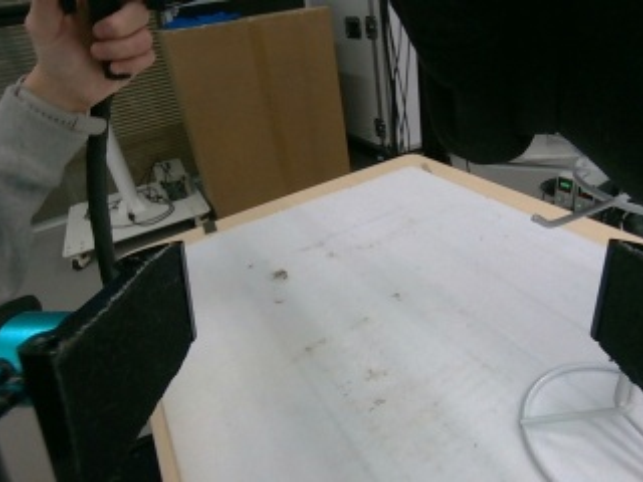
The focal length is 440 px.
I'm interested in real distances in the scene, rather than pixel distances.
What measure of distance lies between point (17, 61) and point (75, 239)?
98.8cm

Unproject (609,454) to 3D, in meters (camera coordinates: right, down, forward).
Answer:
(0.197, 0.146, 0.285)

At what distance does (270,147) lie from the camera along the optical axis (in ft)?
7.370

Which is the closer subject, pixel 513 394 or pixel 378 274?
pixel 513 394

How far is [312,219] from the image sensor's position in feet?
2.272

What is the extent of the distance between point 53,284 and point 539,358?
228.8cm

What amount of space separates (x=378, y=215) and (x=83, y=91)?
0.408m

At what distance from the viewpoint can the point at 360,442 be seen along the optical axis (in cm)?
33.6

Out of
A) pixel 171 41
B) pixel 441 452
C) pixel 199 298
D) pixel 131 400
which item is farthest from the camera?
pixel 171 41

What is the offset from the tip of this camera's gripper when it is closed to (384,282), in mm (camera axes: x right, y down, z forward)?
(60, 40, 400)

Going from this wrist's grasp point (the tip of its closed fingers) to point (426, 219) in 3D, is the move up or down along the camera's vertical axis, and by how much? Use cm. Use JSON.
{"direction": "up", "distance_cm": 3.9}

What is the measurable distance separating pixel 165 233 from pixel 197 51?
0.879 metres

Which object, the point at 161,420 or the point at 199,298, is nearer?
the point at 161,420

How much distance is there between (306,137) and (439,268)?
1.899 meters

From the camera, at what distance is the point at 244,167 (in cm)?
222.9

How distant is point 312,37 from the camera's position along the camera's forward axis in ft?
6.963

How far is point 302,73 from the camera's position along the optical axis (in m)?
2.169

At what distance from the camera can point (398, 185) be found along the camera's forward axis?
0.747m

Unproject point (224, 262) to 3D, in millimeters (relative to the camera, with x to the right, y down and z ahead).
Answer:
(-136, 30, 623)

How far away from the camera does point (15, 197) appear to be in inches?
16.01

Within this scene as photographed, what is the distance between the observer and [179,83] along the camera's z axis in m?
1.952

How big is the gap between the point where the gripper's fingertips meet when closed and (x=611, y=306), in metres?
0.052

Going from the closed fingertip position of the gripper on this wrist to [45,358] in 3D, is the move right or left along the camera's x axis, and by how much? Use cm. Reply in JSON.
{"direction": "left", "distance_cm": 4.9}

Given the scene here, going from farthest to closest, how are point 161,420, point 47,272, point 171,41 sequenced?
1. point 47,272
2. point 171,41
3. point 161,420

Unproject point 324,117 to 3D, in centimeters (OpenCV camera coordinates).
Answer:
(1.9, -65.5, 231.5)

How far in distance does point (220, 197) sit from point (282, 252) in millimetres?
1700

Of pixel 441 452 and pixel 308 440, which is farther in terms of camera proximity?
pixel 308 440
